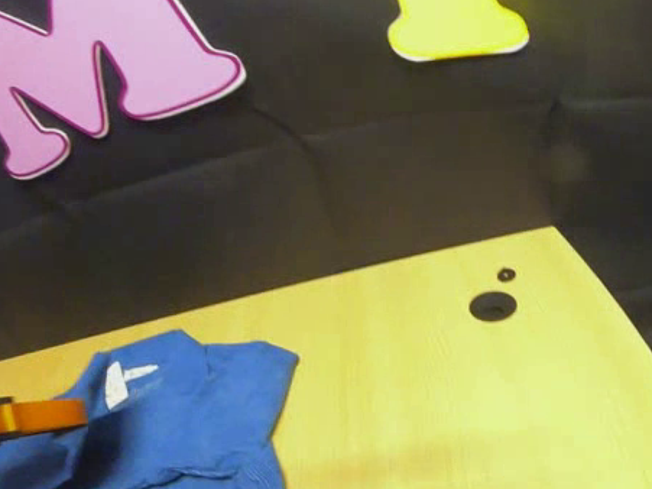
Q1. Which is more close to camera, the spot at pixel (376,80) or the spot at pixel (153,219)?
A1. the spot at pixel (376,80)

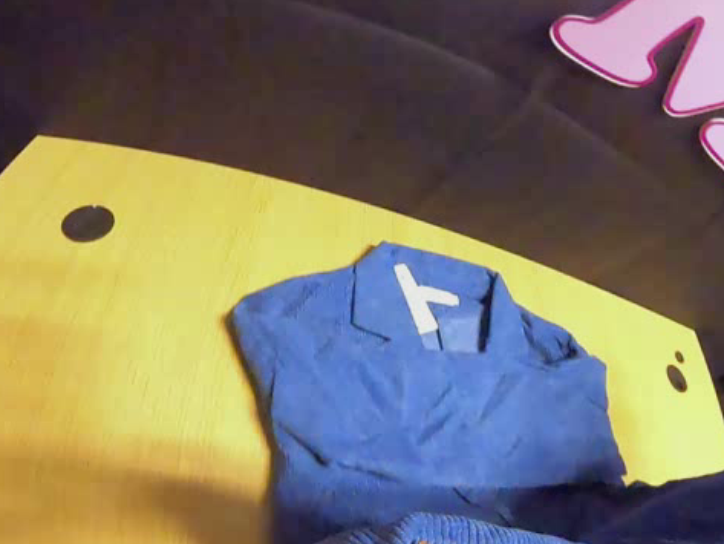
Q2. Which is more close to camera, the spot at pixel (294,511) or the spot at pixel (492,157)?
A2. the spot at pixel (294,511)

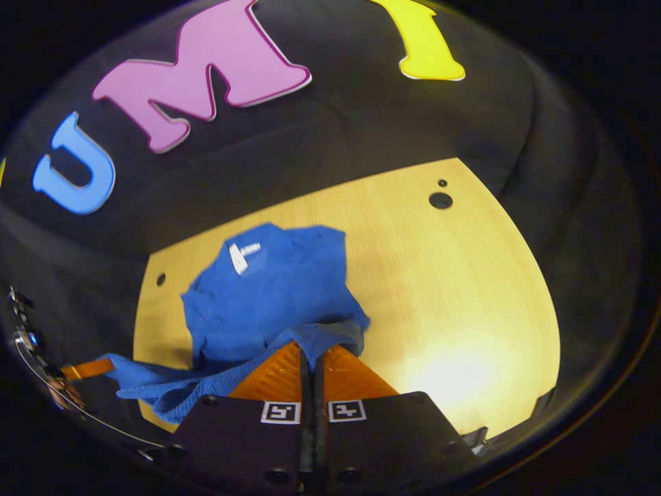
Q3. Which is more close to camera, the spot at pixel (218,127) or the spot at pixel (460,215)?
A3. the spot at pixel (218,127)

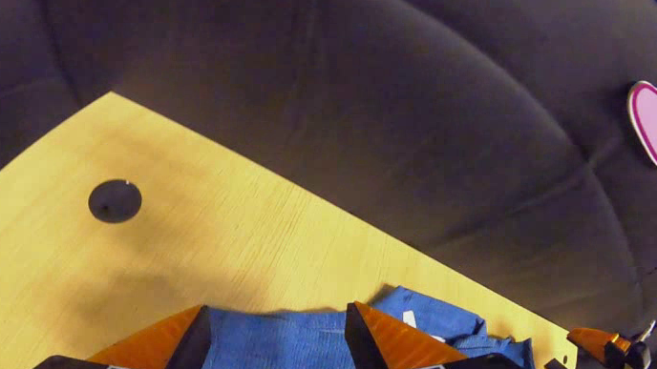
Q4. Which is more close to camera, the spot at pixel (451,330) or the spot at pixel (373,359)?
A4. the spot at pixel (373,359)

